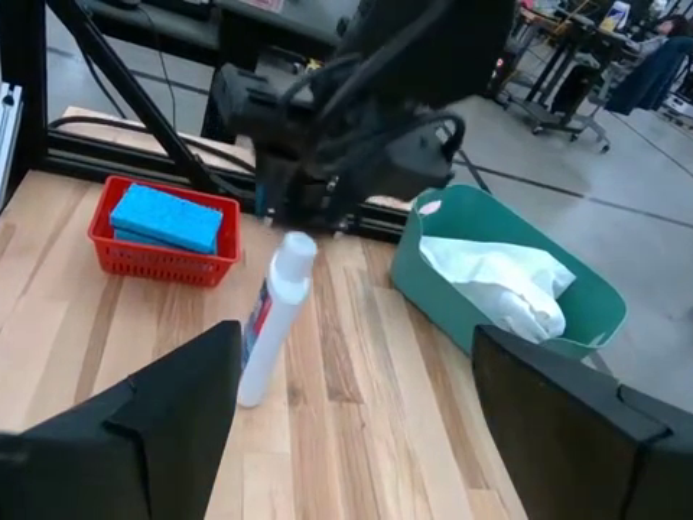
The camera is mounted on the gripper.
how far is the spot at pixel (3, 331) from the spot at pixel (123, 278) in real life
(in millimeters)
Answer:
125 millimeters
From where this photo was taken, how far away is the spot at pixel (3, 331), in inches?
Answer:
15.6 inches
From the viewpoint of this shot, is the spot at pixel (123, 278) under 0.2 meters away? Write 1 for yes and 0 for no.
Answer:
0
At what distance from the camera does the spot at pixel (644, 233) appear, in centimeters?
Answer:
369.8 centimeters
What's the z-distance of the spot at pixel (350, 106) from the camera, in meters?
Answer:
0.280 meters
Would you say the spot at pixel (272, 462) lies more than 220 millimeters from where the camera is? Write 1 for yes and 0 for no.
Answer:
1
